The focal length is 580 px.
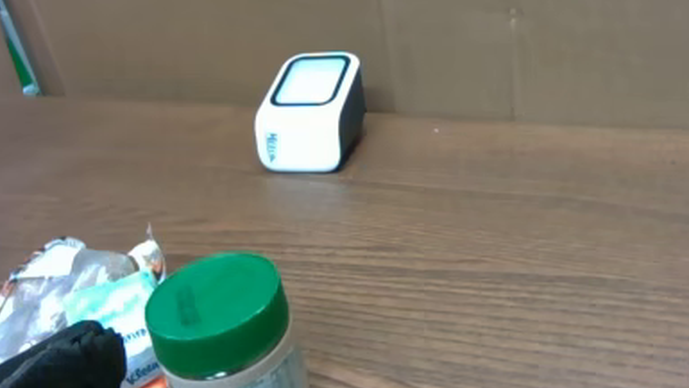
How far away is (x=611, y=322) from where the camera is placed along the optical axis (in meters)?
0.34

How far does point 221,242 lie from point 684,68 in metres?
0.46

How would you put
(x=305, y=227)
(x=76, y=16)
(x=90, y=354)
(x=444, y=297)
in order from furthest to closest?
(x=76, y=16)
(x=305, y=227)
(x=444, y=297)
(x=90, y=354)

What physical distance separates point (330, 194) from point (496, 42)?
242 mm

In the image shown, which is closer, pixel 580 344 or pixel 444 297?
pixel 580 344

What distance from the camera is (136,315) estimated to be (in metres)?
0.34

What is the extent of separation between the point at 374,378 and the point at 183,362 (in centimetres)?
11.5

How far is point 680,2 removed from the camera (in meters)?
0.49

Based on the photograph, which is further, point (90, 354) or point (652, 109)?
point (652, 109)

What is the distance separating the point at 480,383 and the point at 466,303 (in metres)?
0.07

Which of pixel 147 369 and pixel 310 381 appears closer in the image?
pixel 147 369

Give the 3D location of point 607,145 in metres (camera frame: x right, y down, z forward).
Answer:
(0.258, -0.047, 0.539)

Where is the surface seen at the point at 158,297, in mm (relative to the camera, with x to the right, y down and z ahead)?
(-90, 50, 305)

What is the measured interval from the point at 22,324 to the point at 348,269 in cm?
21.3

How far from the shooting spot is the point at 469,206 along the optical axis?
48.7cm

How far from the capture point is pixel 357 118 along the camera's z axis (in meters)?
0.62

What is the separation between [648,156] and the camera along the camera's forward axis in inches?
20.01

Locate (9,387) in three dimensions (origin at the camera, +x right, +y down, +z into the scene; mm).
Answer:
(-40, 23, 79)

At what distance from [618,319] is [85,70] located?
2.956 feet

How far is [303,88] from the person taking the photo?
1.970ft

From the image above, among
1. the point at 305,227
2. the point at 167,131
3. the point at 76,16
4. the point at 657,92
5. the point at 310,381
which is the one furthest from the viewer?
the point at 76,16

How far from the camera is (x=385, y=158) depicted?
0.59 m

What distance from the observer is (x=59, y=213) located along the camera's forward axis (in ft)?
1.98
